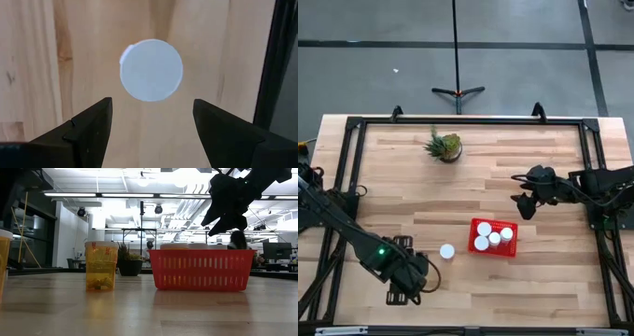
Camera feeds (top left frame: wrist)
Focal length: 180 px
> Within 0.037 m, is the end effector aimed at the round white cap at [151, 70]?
yep
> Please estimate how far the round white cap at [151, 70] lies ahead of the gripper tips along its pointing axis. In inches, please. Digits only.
0.9
